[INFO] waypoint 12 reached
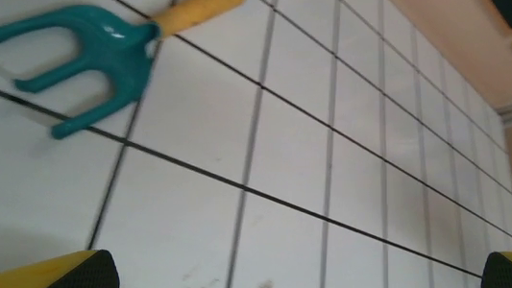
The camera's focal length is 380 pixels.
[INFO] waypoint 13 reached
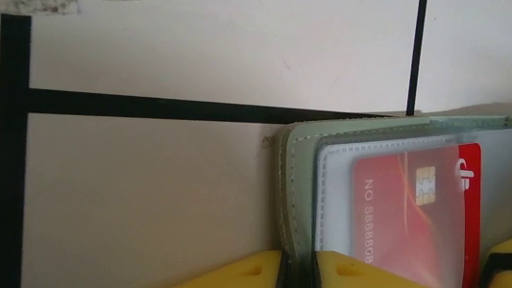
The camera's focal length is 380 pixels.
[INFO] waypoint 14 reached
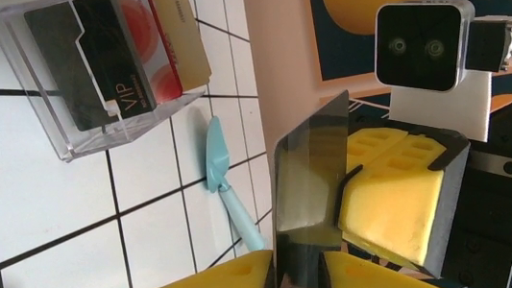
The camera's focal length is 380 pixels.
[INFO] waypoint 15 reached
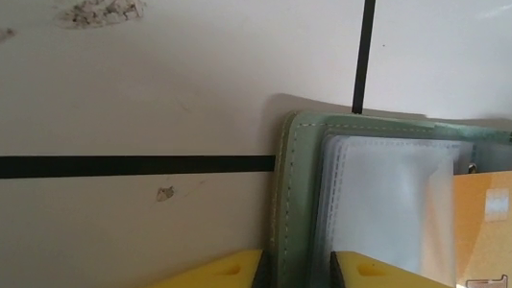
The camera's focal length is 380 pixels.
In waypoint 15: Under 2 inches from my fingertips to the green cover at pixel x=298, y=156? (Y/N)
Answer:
Y
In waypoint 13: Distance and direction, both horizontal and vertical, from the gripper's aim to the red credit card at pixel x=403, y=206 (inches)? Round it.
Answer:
Right by 1 inch; up by 0 inches
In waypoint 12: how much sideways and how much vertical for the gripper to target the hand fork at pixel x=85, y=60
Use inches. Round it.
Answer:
Left by 5 inches; up by 0 inches
